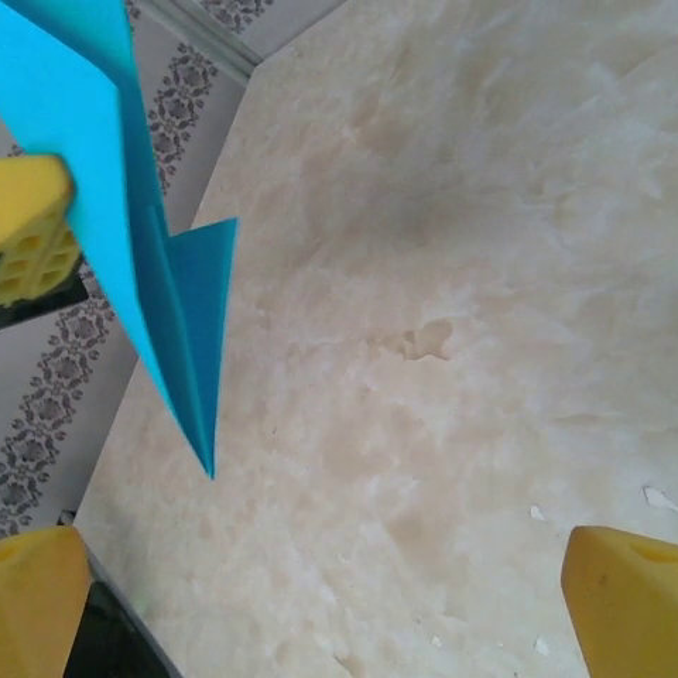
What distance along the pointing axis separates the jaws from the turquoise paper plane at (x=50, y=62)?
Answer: 13.3 cm.
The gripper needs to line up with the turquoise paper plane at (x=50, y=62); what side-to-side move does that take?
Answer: 8.9 cm to the left.
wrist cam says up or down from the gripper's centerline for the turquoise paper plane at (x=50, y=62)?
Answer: Up.
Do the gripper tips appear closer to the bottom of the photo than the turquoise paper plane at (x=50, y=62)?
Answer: Yes.
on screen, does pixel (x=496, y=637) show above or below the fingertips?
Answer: Below.
